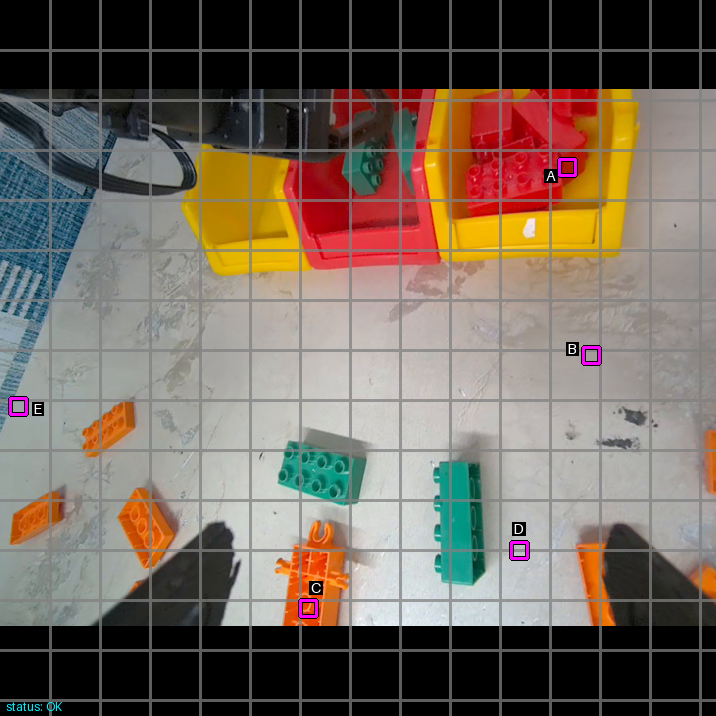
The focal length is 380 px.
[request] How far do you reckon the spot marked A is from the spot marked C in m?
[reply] Roughly 0.342 m.
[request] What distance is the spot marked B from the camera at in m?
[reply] Its depth is about 0.232 m.
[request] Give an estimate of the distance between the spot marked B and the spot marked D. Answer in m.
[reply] Somewhere around 0.127 m.
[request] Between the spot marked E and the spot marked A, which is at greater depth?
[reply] The spot marked E, it's more distant.
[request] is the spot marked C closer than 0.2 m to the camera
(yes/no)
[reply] No
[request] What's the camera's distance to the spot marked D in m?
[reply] Roughly 0.231 m.
